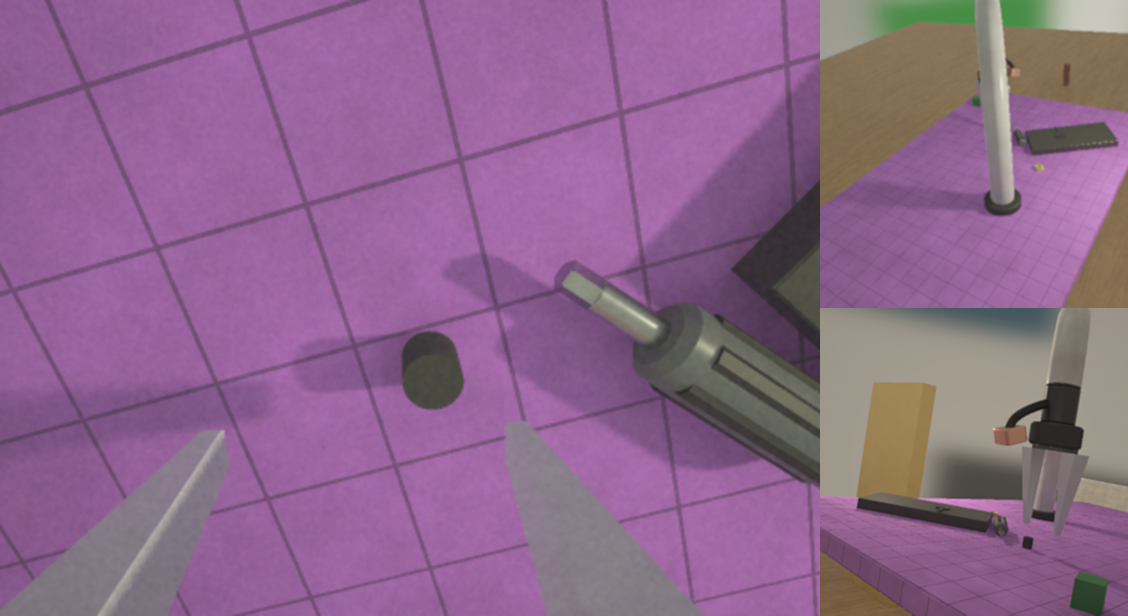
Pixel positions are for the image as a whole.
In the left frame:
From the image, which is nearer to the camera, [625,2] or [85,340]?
[625,2]

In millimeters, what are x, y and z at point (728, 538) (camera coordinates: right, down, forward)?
(108, 78, 198)

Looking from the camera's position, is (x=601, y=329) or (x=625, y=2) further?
(x=601, y=329)

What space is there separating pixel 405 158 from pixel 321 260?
0.117ft

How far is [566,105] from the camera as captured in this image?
15.1 centimetres

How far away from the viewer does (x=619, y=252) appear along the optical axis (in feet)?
0.539

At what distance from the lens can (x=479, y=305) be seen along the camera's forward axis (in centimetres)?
16.8

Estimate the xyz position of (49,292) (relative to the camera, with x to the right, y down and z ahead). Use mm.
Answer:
(-100, -4, 163)

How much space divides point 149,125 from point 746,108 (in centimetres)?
15.3

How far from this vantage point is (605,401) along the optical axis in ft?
0.589

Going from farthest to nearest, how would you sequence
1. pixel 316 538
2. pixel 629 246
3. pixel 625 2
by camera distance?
pixel 316 538 > pixel 629 246 > pixel 625 2

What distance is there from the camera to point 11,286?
0.532 feet

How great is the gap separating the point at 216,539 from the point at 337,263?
0.339 feet

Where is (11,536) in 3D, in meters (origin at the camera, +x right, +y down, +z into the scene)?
(-0.129, 0.074, 0.189)

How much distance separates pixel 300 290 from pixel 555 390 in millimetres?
82

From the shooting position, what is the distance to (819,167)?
15.8 cm

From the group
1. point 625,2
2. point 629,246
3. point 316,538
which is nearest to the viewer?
point 625,2

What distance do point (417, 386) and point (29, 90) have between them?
123 millimetres

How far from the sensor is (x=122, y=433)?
178mm

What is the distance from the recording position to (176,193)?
0.155 metres

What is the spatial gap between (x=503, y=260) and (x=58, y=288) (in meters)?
0.124

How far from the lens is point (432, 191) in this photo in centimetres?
15.7
